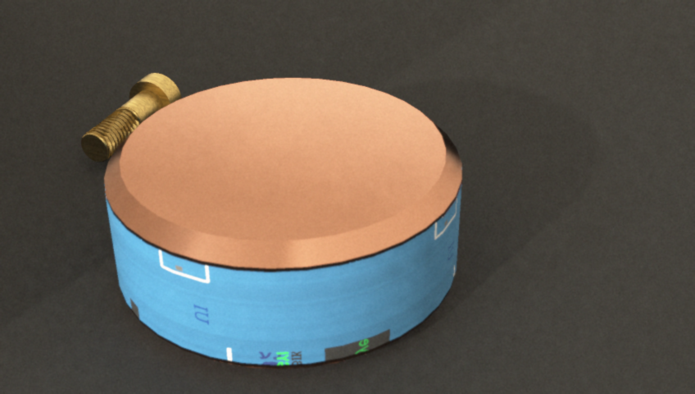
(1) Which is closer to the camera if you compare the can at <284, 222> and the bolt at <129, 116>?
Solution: The can
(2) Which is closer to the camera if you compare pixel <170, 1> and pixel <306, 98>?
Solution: Pixel <306, 98>
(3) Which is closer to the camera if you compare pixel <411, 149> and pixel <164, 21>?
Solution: Pixel <411, 149>
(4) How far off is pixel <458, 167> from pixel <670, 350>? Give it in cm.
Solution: Roughly 6.4 centimetres
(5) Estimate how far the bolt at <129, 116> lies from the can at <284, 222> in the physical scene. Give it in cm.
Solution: Roughly 10.9 centimetres
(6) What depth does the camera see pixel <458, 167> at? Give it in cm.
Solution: Roughly 23.8 centimetres
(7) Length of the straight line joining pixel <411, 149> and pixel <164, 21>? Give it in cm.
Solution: Roughly 18.9 centimetres
